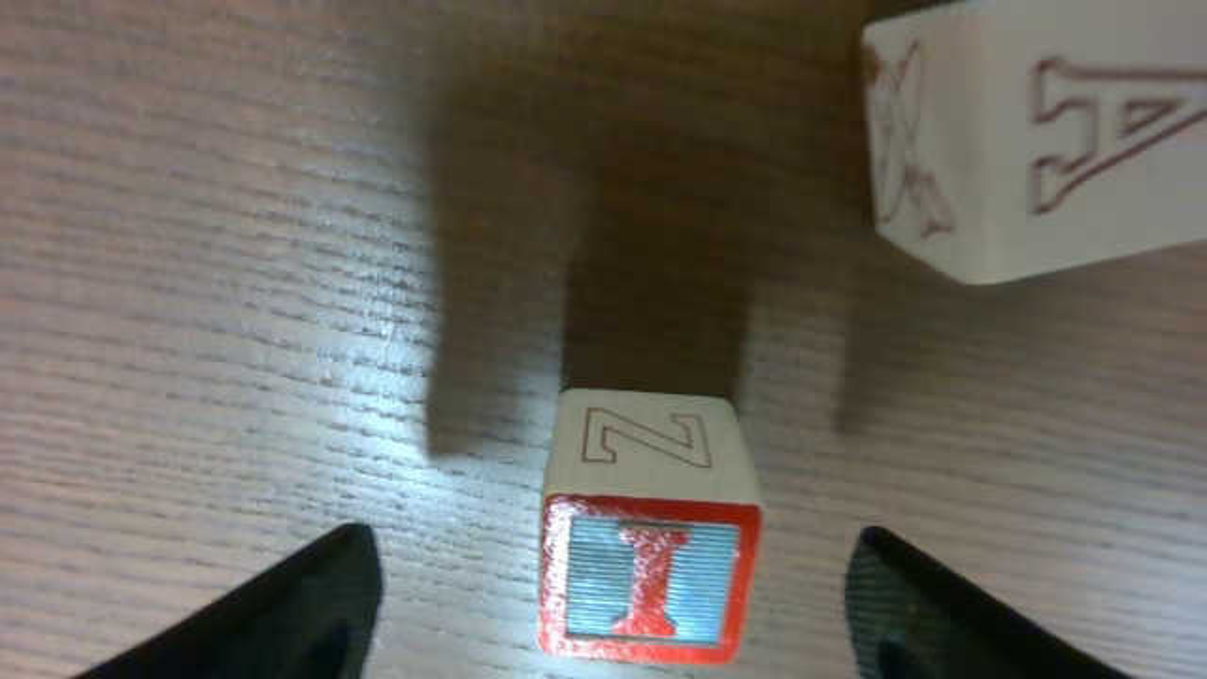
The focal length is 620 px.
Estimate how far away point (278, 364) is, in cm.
10.6
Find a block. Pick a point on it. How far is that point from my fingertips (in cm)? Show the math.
Where the fingertips would meet: pixel (601, 557), depth ≈ 9.5 cm
Block: pixel (651, 508), depth ≈ 8.0 cm
Ahead = object depth - fingertip depth = 8.0 - 9.5 = -1.5 cm
Right of the fingertips ≈ 0.7 cm
Down from the fingertips ≈ -1.2 cm
Distance = √(ahead² + right² + down²) = √((-1.5)² + 0.7² + (-1.2)²) = 2.0 cm
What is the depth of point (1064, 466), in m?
0.11
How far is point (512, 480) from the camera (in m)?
0.12
